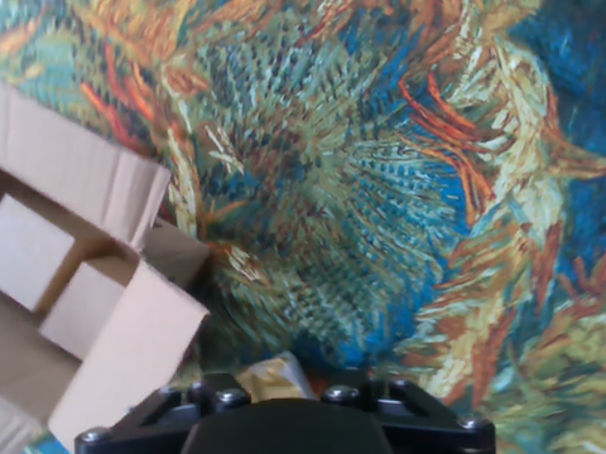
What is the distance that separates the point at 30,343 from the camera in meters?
0.378

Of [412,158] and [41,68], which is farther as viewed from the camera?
[41,68]

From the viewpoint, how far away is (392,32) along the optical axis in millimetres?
438

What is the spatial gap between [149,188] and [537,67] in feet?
1.001

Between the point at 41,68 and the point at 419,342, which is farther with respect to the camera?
the point at 41,68

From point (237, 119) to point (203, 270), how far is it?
12.2cm

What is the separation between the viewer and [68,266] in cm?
39.6

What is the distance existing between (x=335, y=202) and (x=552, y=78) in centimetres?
18.4

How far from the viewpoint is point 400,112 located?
43.5 cm

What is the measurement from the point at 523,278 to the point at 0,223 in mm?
374

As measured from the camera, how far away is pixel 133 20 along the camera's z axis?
1.498 feet

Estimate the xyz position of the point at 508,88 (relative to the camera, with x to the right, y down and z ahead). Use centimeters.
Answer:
(15.3, -10.3, 42.9)

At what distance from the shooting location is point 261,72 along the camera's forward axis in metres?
0.447

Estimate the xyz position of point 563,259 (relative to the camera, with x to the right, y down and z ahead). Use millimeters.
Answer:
(191, 23, 422)

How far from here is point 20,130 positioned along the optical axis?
290 millimetres

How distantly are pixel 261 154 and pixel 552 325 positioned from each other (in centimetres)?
25.1

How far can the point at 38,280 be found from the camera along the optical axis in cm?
38.9

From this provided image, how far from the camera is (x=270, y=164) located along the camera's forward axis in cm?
44.4

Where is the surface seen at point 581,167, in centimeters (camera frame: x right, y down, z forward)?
(20.4, -4.4, 42.2)

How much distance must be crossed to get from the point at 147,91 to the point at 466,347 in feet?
1.038

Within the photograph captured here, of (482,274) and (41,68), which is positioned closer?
(482,274)
